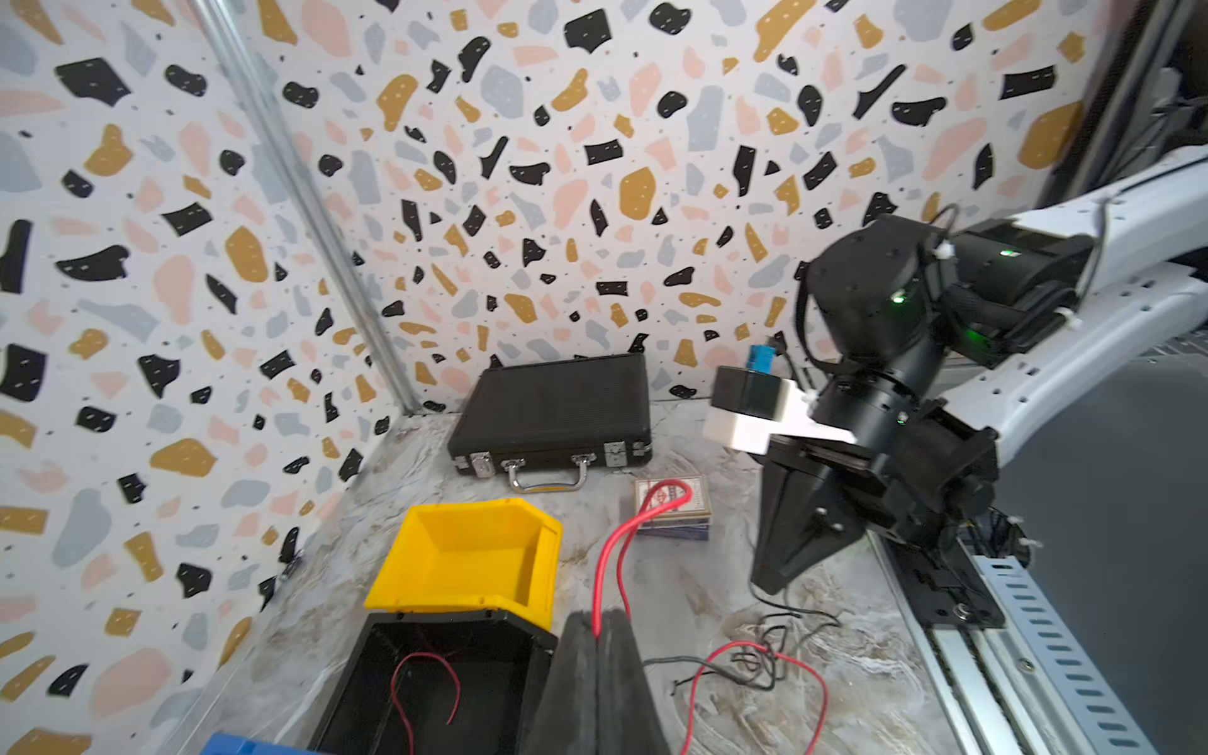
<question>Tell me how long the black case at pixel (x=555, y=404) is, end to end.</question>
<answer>29.1 centimetres</answer>
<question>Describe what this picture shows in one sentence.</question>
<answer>A robot gripper holds a red wire above a marble-patterned surface with bins, a briefcase and loose wires, while another robot arm reaches in from the right in front of a terrazzo-patterned wall.</answer>
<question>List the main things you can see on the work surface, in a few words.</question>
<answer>Briefcase, two bins, card boxes, red and black wires</answer>
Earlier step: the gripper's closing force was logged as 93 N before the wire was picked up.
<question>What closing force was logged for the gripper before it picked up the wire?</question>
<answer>The logged closing force was 93 N.</answer>
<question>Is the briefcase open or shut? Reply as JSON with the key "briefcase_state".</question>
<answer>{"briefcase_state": "shut"}</answer>
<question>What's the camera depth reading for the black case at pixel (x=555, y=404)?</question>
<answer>64.9 centimetres</answer>
